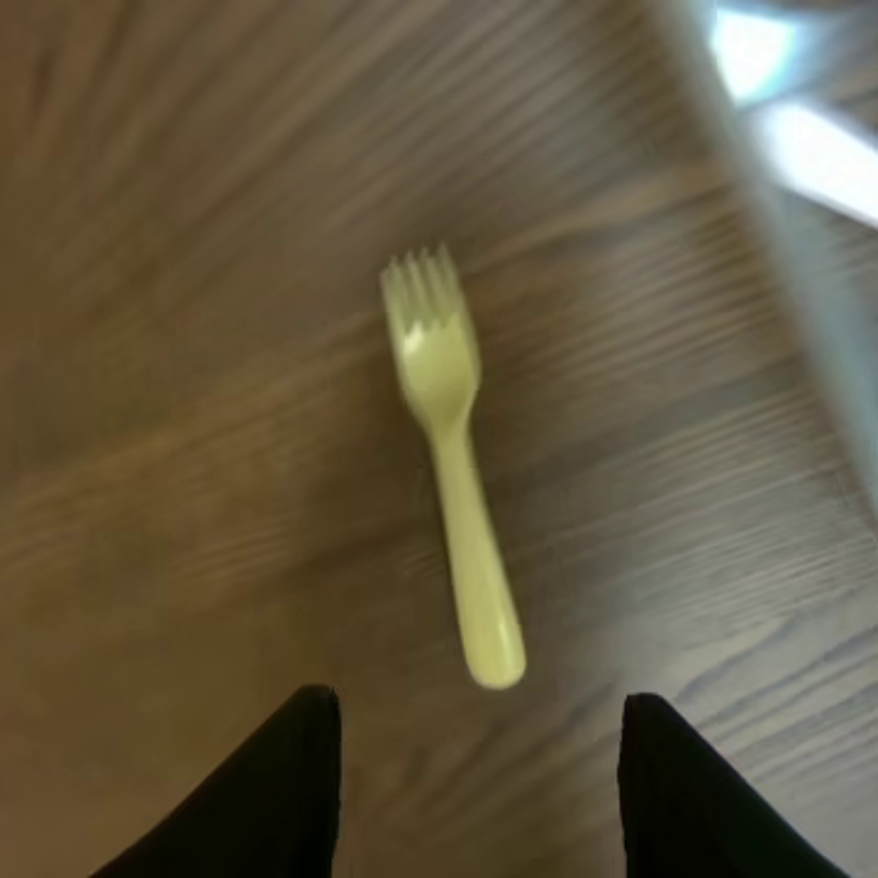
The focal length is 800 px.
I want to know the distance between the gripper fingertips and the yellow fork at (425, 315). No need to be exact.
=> 18 cm
